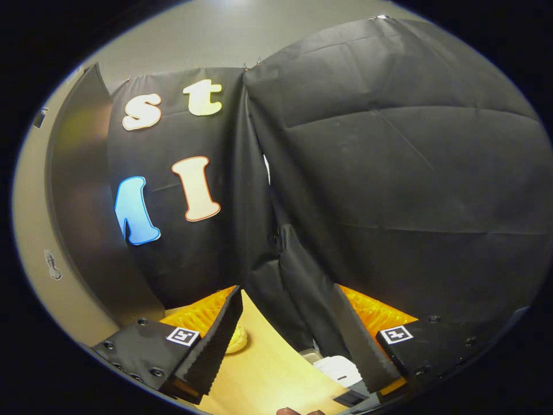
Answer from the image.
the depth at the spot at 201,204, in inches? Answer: Looks like 29.6 in.
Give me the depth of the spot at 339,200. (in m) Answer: Maybe 0.530 m.
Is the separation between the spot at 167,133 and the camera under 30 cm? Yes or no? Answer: No.
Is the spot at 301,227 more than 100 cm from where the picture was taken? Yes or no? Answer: No.
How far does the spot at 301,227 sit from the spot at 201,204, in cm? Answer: Close to 43.8 cm.
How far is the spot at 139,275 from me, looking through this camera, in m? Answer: The spot at 139,275 sits about 0.420 m away.
